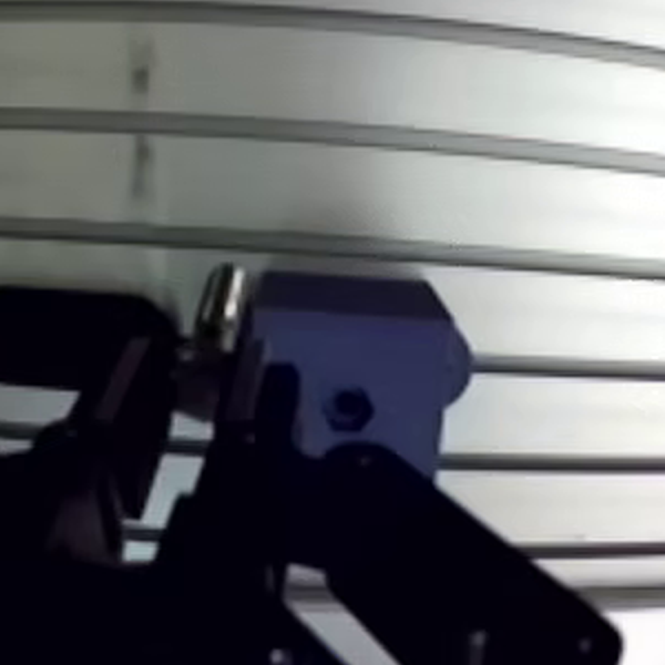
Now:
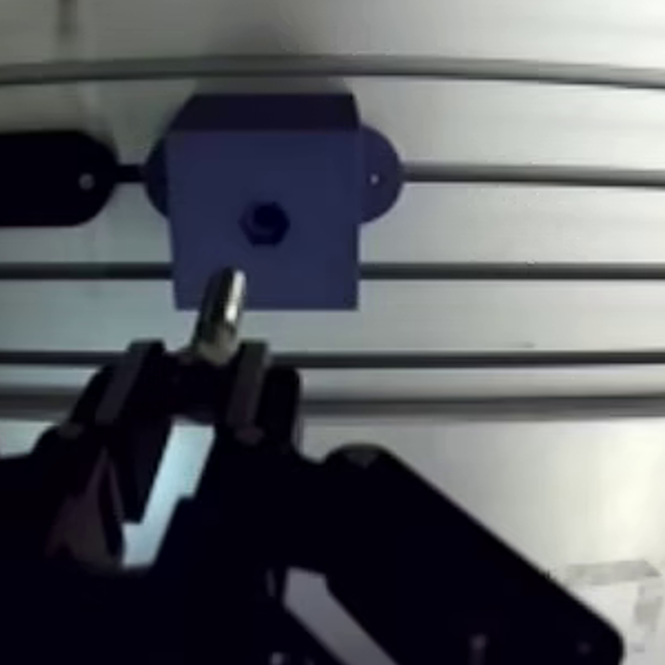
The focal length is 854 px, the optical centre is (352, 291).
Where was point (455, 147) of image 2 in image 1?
[524, 339]
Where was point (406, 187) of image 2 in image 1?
[474, 378]
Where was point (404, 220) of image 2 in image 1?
[470, 411]
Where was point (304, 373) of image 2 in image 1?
hidden
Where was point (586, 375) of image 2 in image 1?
[630, 565]
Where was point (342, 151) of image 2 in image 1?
[431, 342]
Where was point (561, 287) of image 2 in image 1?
[614, 479]
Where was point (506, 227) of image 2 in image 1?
[565, 420]
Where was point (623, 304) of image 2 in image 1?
out of view
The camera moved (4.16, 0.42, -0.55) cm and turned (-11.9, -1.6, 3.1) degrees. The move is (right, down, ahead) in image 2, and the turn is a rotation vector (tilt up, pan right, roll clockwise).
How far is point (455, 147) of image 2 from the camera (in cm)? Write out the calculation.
In image 1: (524, 339)
Lens distortion: small
Without the rotation = (524, 339) rotated by (11.9, 1.6, -3.1) degrees = (549, 150)
Shift in x = 549 - 455 = 94 px
Pixels from centre = 549 - 352 = 197 px
Depth = (focal length * move right - pixels from centre * move ahead) / shift = (854 * 4.16 - 197 * (-0.55)) / 94 = (3552.64 - (-108.35)) / 94 = 3660.99 / 94 = 38.9 cm
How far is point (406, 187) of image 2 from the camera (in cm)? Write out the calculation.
In image 1: (474, 378)
Lens distortion: small
Without the rotation = (474, 378) rotated by (11.9, 1.6, -3.1) degrees = (498, 193)
Shift in x = 498 - 406 = 92 px
Pixels from centre = 498 - 352 = 146 px
Depth = (focal length * move right - pixels from centre * move ahead) / shift = (854 * 4.16 - 146 * (-0.55)) / 92 = (3552.64 - (-80.3)) / 92 = 3632.94 / 92 = 39.5 cm
